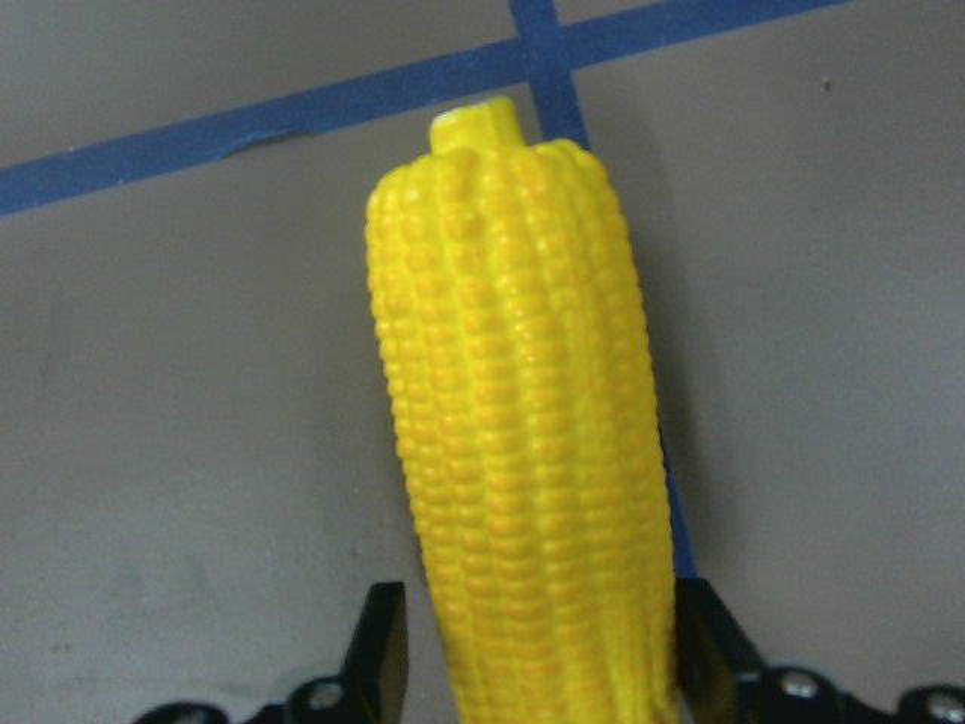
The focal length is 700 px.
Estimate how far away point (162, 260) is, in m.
0.156
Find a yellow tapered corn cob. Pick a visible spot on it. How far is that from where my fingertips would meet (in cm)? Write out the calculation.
Where the fingertips would meet: pixel (537, 616), depth: about 16.0 cm
Yellow tapered corn cob: pixel (507, 308), depth: about 11.9 cm
Ahead = object depth - fingertip depth = 11.9 - 16.0 = -4.1 cm
Right of the fingertips: about -0.8 cm
Down from the fingertips: about -6.7 cm
Distance = sqrt(ahead^2 + right^2 + down^2) = sqrt((-4.1)^2 + (-0.8)^2 + (-6.7)^2) = 7.9 cm
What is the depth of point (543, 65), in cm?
15.7
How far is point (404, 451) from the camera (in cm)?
13.4
